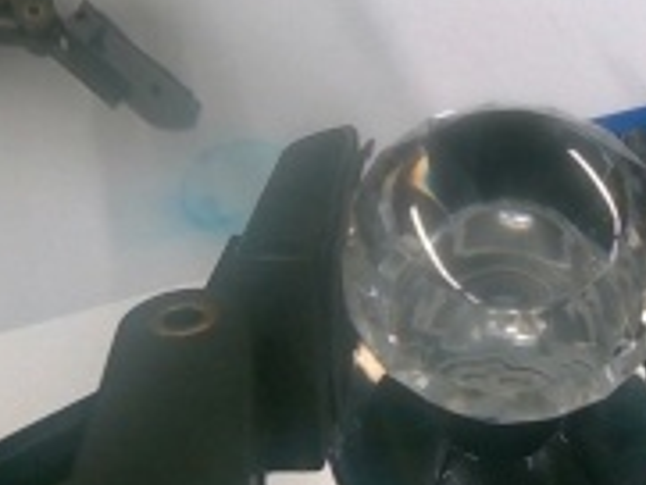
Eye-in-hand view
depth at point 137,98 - 0.212 m
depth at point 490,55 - 0.330 m
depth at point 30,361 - 0.251 m
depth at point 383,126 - 0.306 m
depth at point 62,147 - 0.302 m
